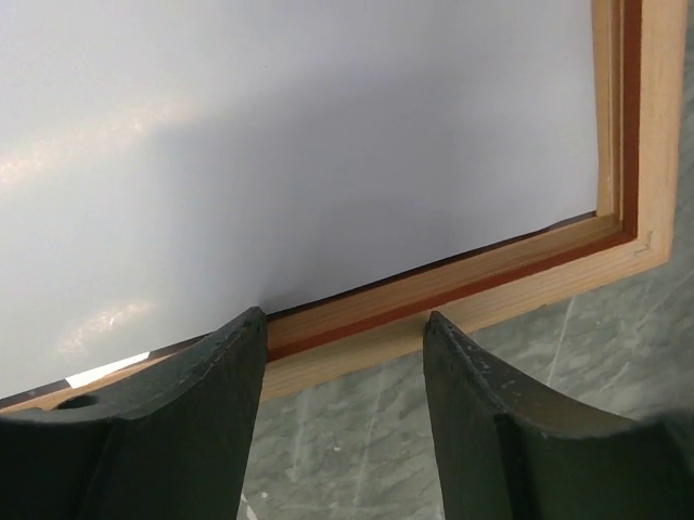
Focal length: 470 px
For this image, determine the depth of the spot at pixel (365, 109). ~13.8 centimeters
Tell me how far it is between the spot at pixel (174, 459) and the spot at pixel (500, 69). ~13.3 centimeters
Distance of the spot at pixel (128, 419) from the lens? ~6.3 centimeters
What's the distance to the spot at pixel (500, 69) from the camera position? ~14.0 centimeters
